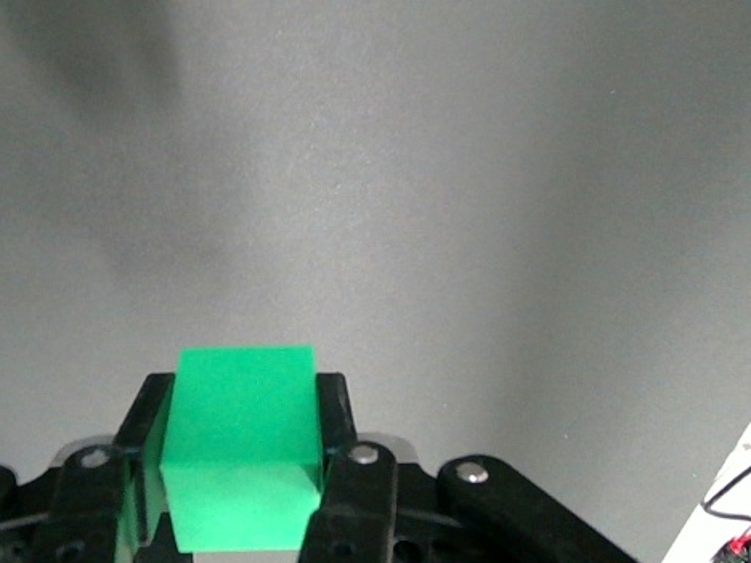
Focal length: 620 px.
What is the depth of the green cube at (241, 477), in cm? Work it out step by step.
Real span ≈ 4.6 cm
Opposite edges: (239, 348), (243, 550)
Span in pixels = √((243 - 239)² + (550 - 348)²) = 202 px
Depth = focal length · real span / span in pixels = 620 · 4.6 / 202 = 14.1 cm
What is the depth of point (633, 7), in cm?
22.9
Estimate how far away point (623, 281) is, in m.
0.33
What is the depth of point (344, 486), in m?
0.11
